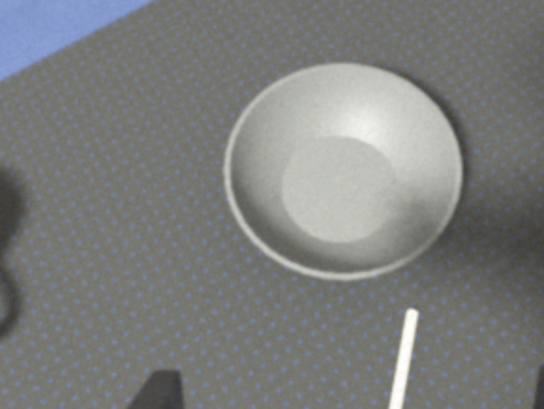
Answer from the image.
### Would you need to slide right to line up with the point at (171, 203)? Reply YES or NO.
NO

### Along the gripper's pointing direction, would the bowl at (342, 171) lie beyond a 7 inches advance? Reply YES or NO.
YES

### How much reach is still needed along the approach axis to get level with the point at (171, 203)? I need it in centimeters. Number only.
23.7

